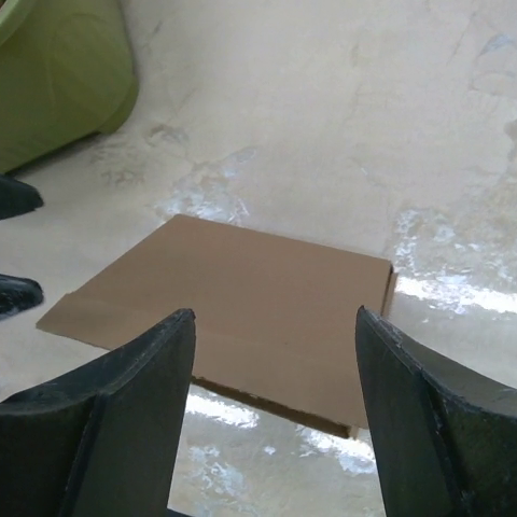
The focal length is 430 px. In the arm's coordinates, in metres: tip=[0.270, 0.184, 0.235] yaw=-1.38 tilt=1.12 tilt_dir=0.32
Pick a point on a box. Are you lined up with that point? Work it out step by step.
Box: pixel (276, 301)
Spot straight below the gripper: (321, 335)
Gap right in the image ~ -0.032 m
Gap up in the image ~ 0.025 m
Image right, in the arm's axes = (cos(yaw), sin(yaw)) = (cos(-1.38), sin(-1.38)) = (0.190, -0.982)
Image up, in the arm's axes = (-sin(yaw), cos(yaw)) = (0.982, 0.190)
Move = gap right * image right + gap up * image up = -0.032 * (0.190, -0.982) + 0.025 * (0.982, 0.190) = (0.018, 0.036) m
New position = tip + move = (0.270, 0.184) + (0.018, 0.036) = (0.288, 0.220) m
Distance to move = sqrt(0.018**2 + 0.036**2) = 0.040 m
Lined up (within 0.02 m)? 0.040 >= 0.02, so no
